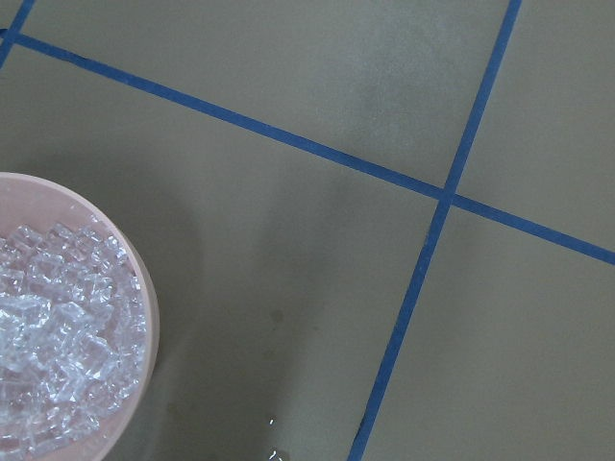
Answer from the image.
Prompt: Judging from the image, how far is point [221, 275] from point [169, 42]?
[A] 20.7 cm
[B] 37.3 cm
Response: A

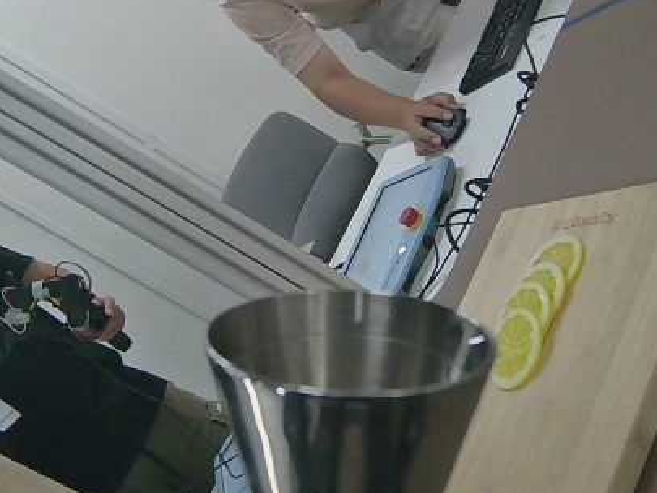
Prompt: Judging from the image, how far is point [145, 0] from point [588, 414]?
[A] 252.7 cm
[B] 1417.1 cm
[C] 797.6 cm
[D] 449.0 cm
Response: A

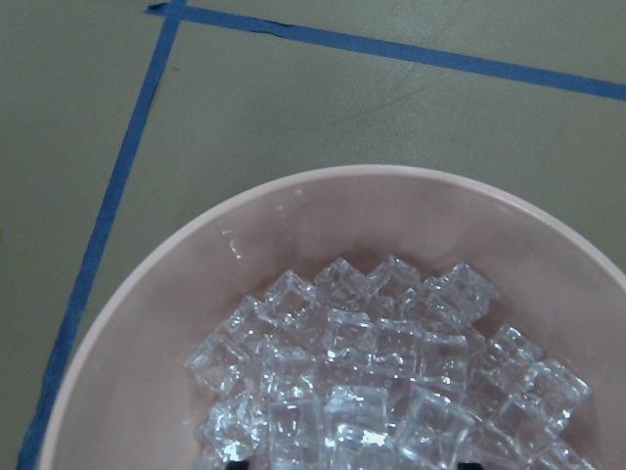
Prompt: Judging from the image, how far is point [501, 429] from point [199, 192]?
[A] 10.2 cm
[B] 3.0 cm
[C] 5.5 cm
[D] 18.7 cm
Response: D

